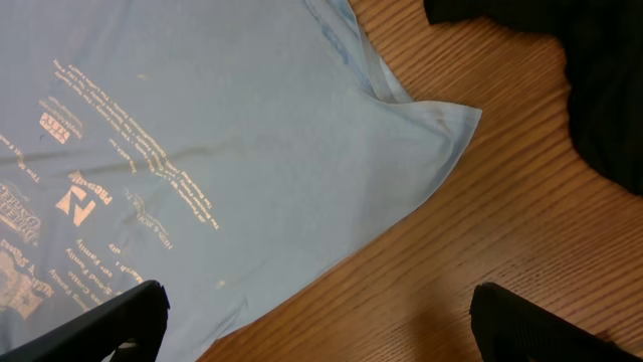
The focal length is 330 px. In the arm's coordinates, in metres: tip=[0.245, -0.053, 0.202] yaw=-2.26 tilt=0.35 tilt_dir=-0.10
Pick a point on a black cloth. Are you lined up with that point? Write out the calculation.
Black cloth: at (595, 25)
Where the gripper would land: (364, 186)
Error right in the picture: about 0.158 m
Error up in the picture: about 0.124 m
Picture right, in the arm's axes = (cos(yaw), sin(yaw)) = (cos(-2.26), sin(-2.26)) = (-0.636, -0.772)
Picture up, in the arm's axes = (-sin(yaw), cos(yaw)) = (0.772, -0.636)
Move = error right * picture right + error up * picture up = 0.158 * (-0.636, -0.772) + 0.124 * (0.772, -0.636) = (-0.005, -0.201) m
New position = tip + move = (0.245, -0.053) + (-0.005, -0.201) = (0.240, -0.254) m
Length of the move = sqrt((-0.005)^2 + (-0.201)^2) = 0.201 m
Lined up (within 0.02 m)? 0.201 >= 0.02, so no
